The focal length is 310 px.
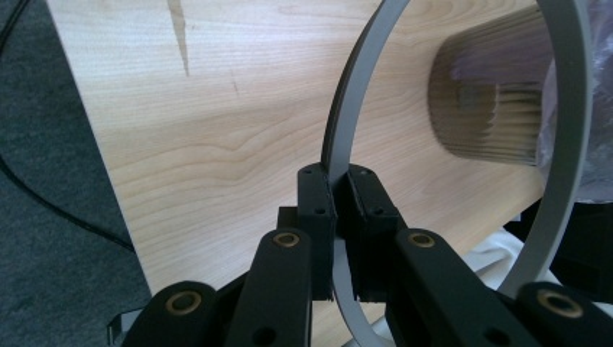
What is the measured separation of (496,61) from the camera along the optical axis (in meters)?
0.328

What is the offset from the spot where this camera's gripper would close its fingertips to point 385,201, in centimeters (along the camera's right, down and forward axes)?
(1.2, 0.0, -2.9)

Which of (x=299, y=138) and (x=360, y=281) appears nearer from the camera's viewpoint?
(x=360, y=281)

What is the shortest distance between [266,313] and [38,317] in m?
0.969

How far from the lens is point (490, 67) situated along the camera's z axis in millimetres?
333

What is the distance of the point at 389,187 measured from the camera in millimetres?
367

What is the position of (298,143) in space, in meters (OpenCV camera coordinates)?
(-0.008, -0.028, 0.295)

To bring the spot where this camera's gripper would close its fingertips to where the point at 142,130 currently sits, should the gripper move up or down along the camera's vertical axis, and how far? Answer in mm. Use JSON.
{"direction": "up", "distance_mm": 38}

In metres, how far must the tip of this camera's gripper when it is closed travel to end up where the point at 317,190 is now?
0.024

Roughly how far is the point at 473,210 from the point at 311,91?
12.92 inches

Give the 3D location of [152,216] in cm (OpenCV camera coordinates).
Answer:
(-11.5, 3.2, 23.3)

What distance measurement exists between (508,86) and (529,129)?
0.161 feet

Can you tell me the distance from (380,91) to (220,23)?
0.597 ft

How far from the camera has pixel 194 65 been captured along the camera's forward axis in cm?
23.9

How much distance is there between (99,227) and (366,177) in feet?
2.863

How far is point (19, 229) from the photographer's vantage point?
0.694 m

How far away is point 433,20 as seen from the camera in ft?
1.255

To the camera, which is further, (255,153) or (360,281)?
(255,153)

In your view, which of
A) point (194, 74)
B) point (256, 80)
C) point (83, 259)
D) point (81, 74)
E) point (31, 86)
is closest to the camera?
point (81, 74)

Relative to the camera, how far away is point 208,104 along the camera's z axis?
0.248 m

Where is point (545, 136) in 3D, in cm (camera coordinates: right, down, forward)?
(23.4, -3.6, 30.4)

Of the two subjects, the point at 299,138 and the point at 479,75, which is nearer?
the point at 299,138

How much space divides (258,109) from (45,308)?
0.825m

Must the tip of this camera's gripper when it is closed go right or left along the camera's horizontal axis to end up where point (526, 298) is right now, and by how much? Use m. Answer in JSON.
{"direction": "right", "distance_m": 0.030}

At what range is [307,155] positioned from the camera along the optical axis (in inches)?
11.87

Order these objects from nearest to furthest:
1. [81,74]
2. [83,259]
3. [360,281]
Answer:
[360,281], [81,74], [83,259]

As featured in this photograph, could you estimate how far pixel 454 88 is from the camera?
0.365 metres
